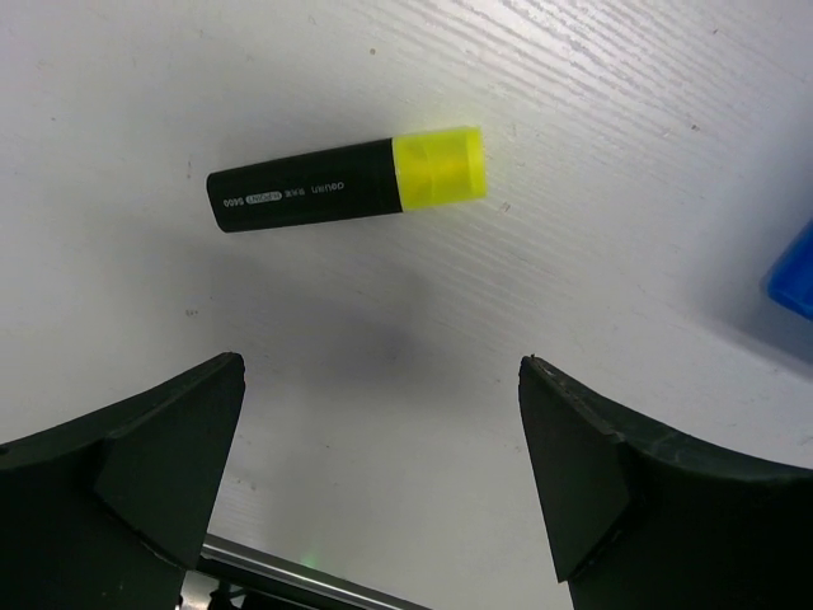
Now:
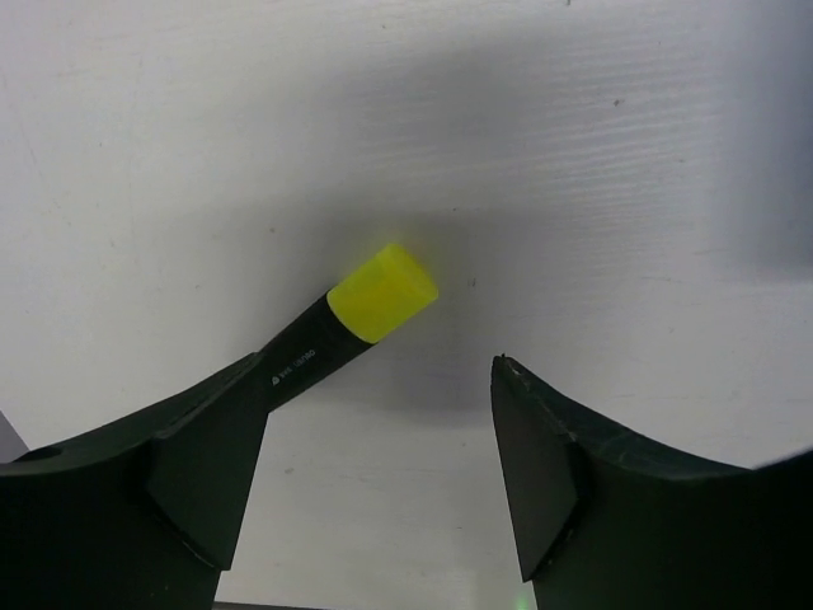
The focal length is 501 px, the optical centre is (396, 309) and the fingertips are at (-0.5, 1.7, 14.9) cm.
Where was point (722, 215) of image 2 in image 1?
[698, 253]
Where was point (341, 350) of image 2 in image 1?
[369, 201]
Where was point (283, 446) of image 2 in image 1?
[210, 283]
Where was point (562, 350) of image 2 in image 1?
[530, 304]
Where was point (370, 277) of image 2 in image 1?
[446, 148]
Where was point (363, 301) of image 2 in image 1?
[426, 167]
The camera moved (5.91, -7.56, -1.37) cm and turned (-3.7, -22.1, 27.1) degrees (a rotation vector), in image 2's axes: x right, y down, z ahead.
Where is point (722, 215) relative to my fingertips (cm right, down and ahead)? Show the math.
Same point in image 1: (698, 253)
Lens distortion: small
With the camera's turn undone = (698, 253) rotated by (3.7, 22.1, -27.1) degrees = (960, -54)
Disparity in y = -54 - 215 = -269 px
Pixels from centre = -54 - 309 = -363 px
Depth = (focal length * move down - pixels from centre * move ahead) / disparity = (501 * (-7.56) - (-363) * (-1.37)) / (-269) = (-3787.56 - 497.31) / (-269) = -4284.87 / (-269) = 15.9 cm
Right of the camera ~ 10.5 cm
Down from the camera ~ -3.0 cm
Offset = (right, down, depth) - fingertips = (10.5, -3.0, 15.9) - (-0.5, 1.7, 14.9) = (11.0, -4.7, 1.0) cm
If I closed now, would that point be between the fingertips? no
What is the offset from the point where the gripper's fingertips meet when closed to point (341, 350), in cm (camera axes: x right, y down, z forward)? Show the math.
Same point in image 1: (369, 201)
Lens distortion: small
With the camera's turn undone = (369, 201) rotated by (3.7, 22.1, -27.1) degrees = (504, 142)
Disparity in y = 142 - 350 = -208 px
Pixels from centre = 142 - 309 = -167 px
Depth = (focal length * move down - pixels from centre * move ahead) / disparity = (501 * (-7.56) - (-167) * (-1.37)) / (-208) = (-3787.56 - 228.79) / (-208) = -4016.35 / (-208) = 19.3 cm
Right of the camera = (x - centre x) * depth / focal length = (341 - 396) * 19.3 / 501 = -2.1 cm
Down from the camera = (y - centre y) * depth / focal length = (350 - 309) * 19.3 / 501 = 1.6 cm
Offset = (right, down, depth) - fingertips = (-2.1, 1.6, 19.3) - (-0.5, 1.7, 14.9) = (-1.6, -0.1, 4.4) cm
If I closed now, would that point be between the fingertips? no
